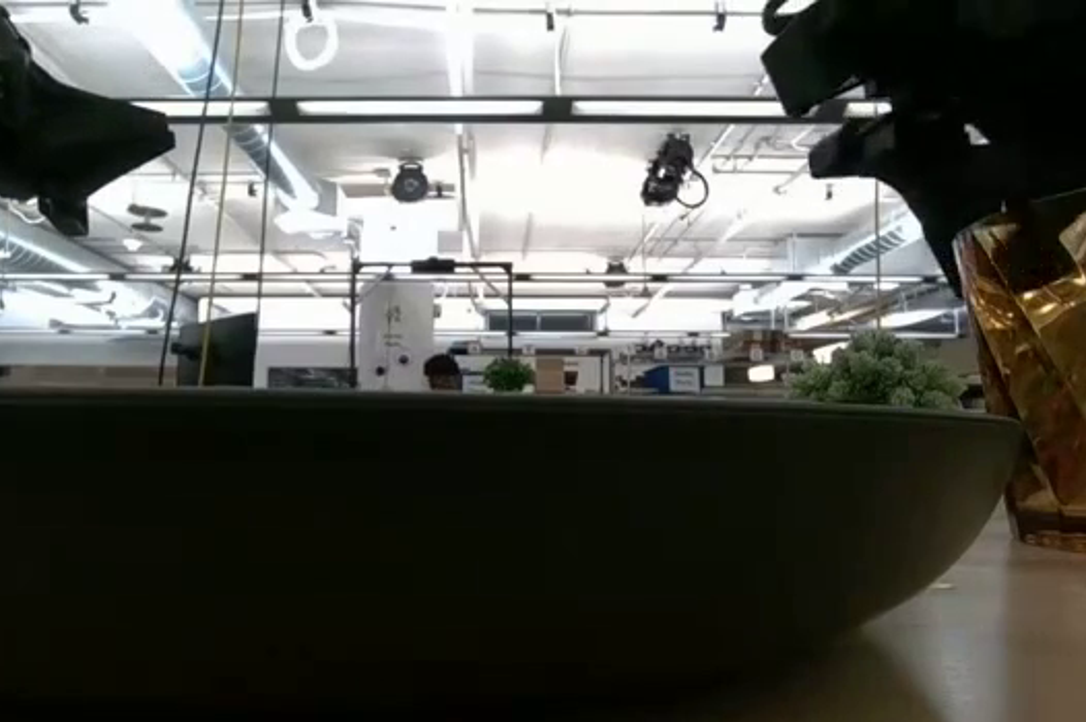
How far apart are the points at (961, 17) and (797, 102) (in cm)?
5.9
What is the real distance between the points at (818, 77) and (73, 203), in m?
0.44
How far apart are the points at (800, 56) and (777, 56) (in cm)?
1.5
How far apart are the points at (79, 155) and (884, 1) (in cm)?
43.9
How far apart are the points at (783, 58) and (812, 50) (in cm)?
1.9
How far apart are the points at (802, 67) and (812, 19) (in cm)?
1.9
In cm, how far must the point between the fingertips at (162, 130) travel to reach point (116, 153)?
3.3
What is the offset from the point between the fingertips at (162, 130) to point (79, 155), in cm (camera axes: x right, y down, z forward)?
-5.2, 1.6, 0.0
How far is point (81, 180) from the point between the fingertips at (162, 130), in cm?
5.9
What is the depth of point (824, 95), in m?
0.29
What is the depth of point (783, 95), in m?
0.29
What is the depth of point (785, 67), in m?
0.28
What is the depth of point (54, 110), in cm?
39.1
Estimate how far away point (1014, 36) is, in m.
0.26
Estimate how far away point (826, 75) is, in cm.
26.3
